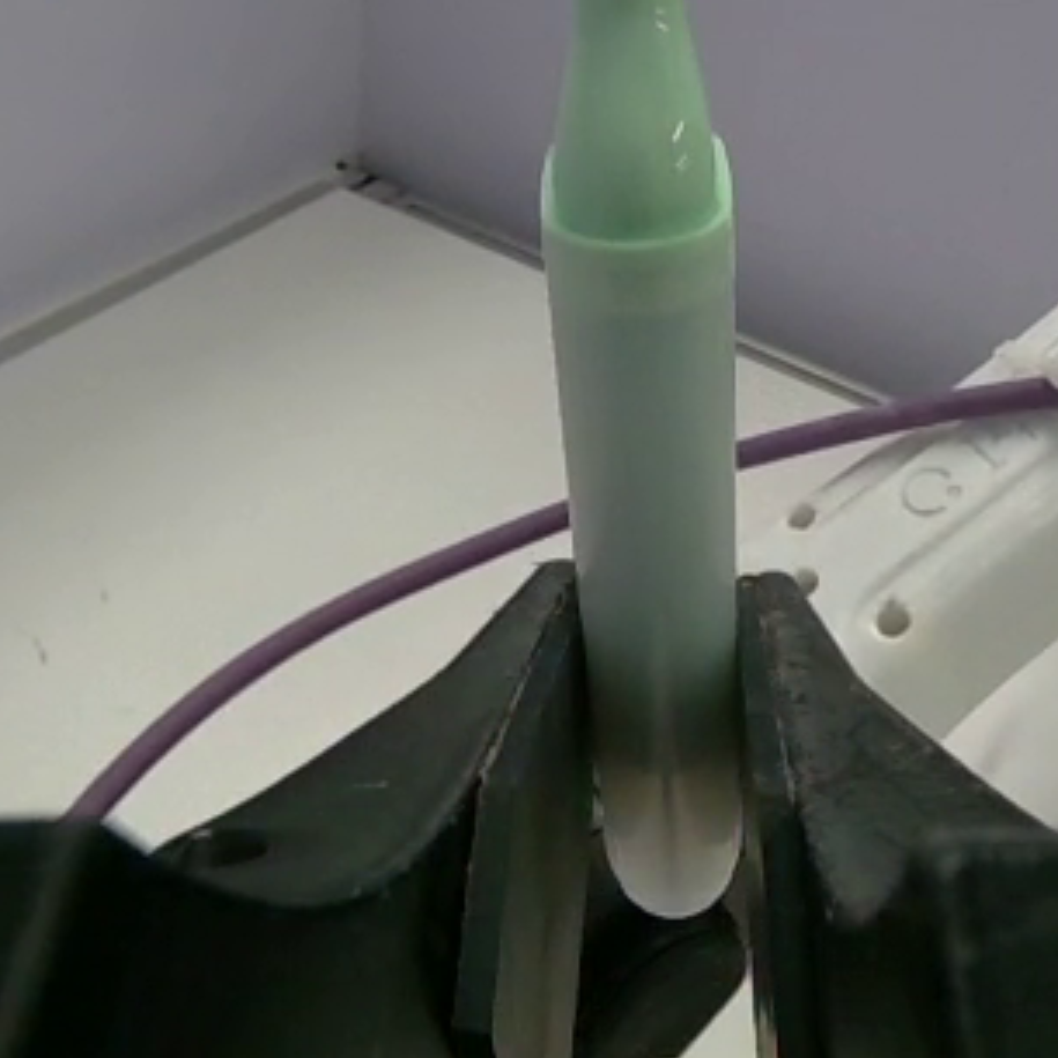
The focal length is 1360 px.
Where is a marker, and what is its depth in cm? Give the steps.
Pixel: (636, 199)
Edges: (557, 364), (734, 363)
Size in pixels = √((734 - 557)² + (364 - 363)²) = 177 px
True size ≈ 1.4 cm
Distance from the camera = focal length · true size / size in pixels = 1360 · 1.4 / 177 = 10.8 cm
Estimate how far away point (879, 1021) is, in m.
0.032
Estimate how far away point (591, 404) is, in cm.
11.1
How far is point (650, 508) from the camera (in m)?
0.115
